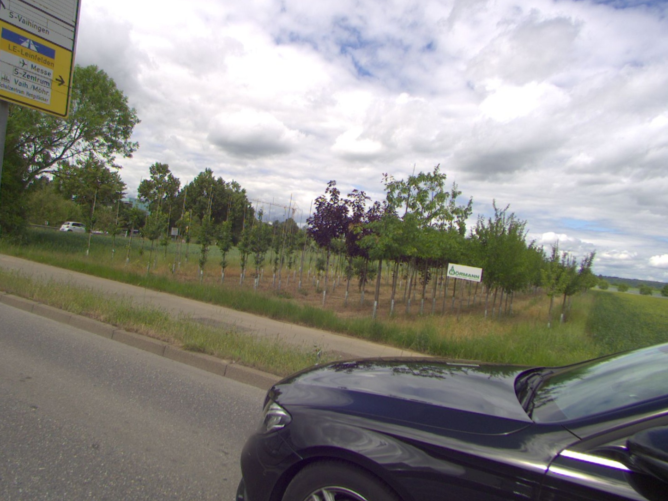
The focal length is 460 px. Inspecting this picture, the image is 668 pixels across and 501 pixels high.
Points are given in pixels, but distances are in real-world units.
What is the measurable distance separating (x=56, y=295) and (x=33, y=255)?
15.7 metres

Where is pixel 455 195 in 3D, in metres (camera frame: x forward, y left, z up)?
(24.06, -6.22, 2.73)

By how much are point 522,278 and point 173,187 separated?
147 feet

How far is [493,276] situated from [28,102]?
18065mm

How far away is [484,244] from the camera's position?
20732 mm

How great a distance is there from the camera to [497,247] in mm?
20963

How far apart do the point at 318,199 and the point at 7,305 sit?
12.4 meters

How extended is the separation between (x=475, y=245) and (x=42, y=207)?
74537mm

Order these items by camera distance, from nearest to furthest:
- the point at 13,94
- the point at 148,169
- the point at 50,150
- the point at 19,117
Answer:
1. the point at 13,94
2. the point at 19,117
3. the point at 50,150
4. the point at 148,169

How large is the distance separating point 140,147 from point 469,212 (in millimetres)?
22962

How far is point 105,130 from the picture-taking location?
2789 cm

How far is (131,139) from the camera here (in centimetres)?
3158

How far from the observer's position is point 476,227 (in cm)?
2078

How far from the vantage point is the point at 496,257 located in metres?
20.8

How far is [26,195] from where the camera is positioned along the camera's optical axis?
2677cm

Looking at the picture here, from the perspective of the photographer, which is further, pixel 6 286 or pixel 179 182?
pixel 179 182

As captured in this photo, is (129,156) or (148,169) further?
(148,169)

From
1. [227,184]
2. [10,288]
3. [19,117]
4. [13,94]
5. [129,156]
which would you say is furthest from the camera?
[227,184]

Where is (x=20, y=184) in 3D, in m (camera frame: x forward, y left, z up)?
(26.91, 19.60, 3.99)

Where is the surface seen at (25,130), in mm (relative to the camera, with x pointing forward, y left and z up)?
(21251, 15208, 5693)

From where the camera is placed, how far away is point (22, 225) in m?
26.4

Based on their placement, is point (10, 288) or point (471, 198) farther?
point (471, 198)

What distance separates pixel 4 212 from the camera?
78.9ft
